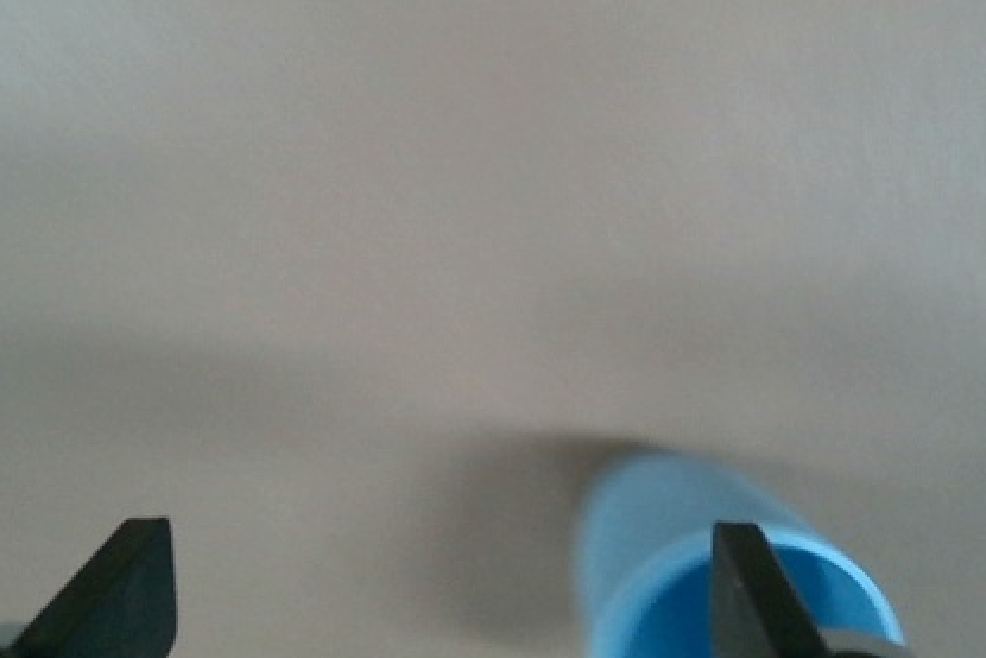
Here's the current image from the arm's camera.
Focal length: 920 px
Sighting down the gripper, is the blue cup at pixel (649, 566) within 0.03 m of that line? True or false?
false
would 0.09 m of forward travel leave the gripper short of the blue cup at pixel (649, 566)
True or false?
false
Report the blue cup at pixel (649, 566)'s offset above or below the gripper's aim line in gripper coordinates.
down: 0.030 m
